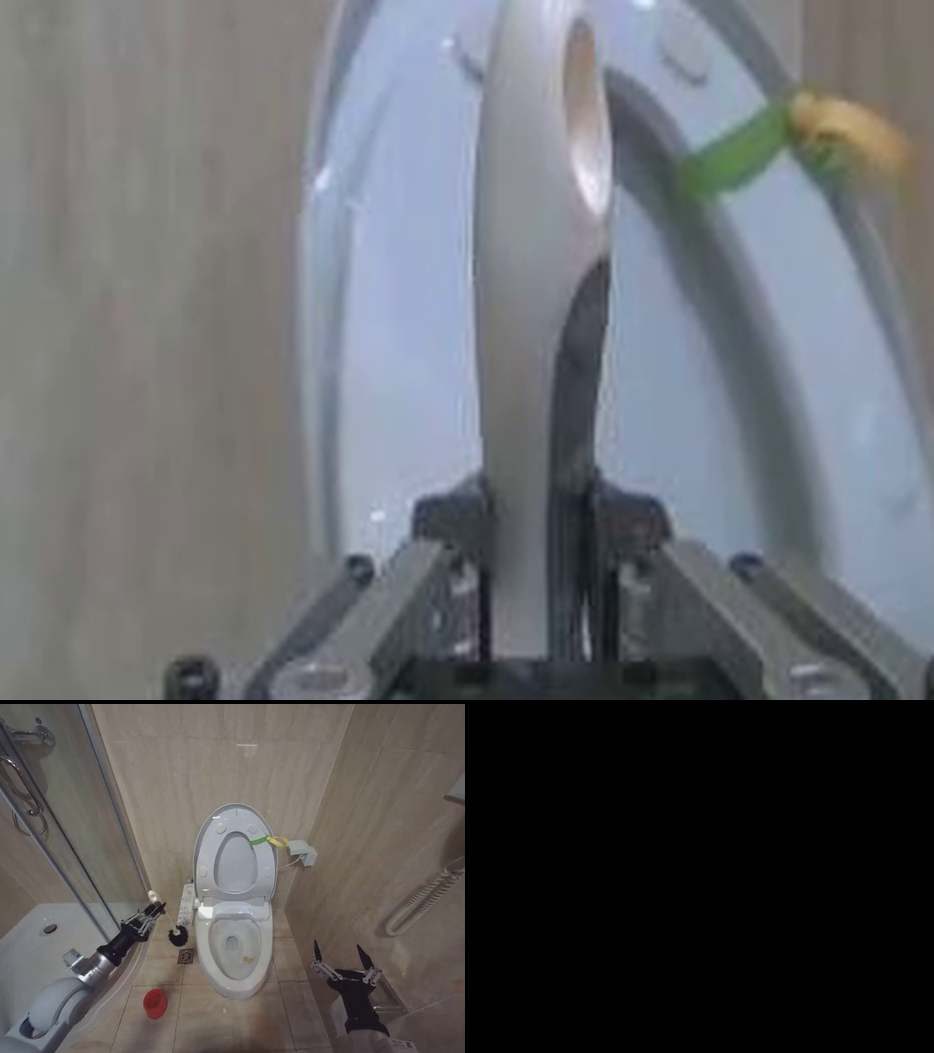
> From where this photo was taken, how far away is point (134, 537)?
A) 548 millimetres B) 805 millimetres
B)
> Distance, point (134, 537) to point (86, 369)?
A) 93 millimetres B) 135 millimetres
A)
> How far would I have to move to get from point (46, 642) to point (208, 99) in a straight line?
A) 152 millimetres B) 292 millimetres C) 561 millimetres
B)
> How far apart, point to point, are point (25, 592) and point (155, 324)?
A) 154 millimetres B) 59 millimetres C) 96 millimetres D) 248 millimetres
A)
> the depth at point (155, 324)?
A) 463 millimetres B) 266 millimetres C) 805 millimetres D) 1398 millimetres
C)
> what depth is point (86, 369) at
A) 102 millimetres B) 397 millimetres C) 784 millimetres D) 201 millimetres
C)
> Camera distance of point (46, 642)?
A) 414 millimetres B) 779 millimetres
B)
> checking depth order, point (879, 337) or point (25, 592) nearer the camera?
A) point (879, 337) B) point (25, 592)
A)
